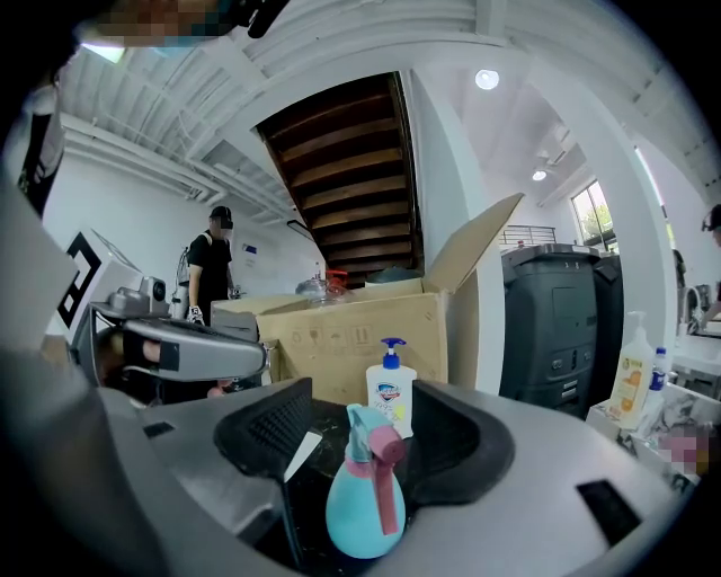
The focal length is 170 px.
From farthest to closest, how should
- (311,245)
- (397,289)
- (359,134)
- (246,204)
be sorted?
1. (311,245)
2. (246,204)
3. (359,134)
4. (397,289)

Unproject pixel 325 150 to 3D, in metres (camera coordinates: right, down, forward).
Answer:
(-0.329, -1.254, 1.238)

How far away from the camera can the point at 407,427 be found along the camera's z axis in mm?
260

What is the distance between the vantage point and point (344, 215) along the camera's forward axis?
1.808 meters

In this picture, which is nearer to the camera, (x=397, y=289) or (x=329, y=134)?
(x=397, y=289)

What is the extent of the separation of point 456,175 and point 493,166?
2.941 metres

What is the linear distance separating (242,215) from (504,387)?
3367mm

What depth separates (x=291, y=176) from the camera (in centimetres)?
146.3

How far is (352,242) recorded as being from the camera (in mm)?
2094

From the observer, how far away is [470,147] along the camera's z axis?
498 millimetres

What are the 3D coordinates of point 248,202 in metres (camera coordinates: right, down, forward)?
(-1.740, -1.370, 2.147)

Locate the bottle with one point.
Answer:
(364, 503)

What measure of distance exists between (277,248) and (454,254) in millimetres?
3152

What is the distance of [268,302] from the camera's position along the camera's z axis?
66.3cm

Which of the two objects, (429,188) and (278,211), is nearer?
(429,188)

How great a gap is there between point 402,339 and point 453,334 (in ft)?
1.787

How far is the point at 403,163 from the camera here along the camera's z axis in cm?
127.3

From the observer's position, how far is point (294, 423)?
7.0 centimetres
